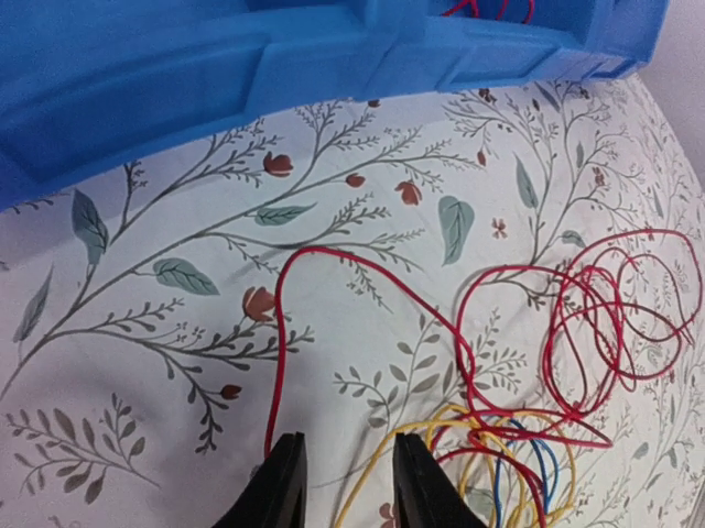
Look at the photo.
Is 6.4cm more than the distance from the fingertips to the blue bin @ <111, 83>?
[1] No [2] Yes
[1] No
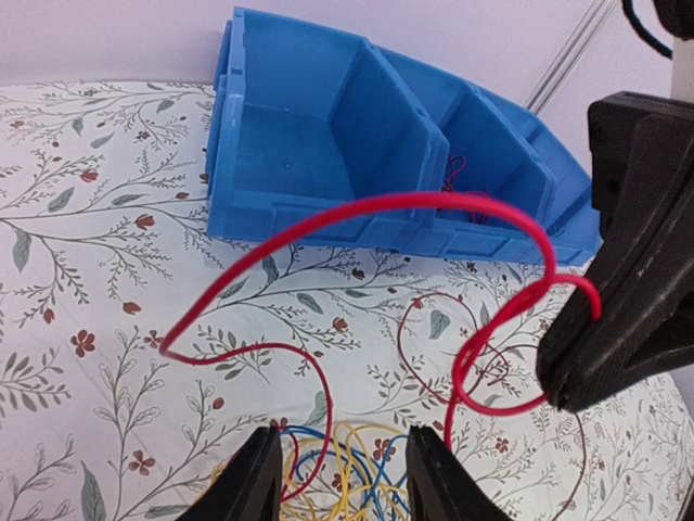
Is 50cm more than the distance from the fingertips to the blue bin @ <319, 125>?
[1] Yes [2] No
[1] Yes
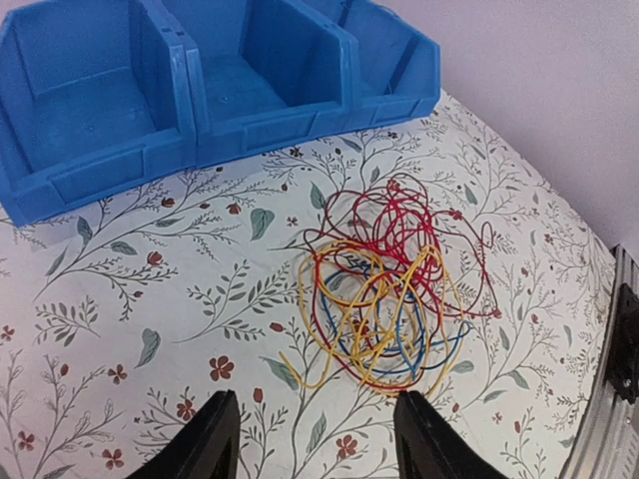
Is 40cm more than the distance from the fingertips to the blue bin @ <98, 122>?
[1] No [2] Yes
[2] Yes
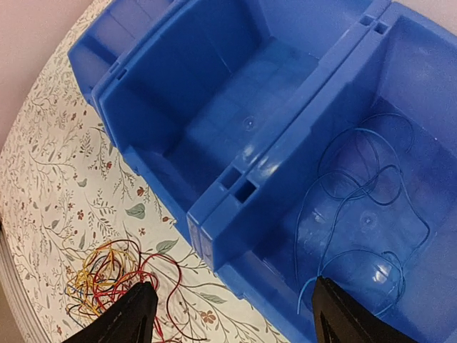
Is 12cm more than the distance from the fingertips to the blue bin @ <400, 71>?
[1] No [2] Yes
[1] No
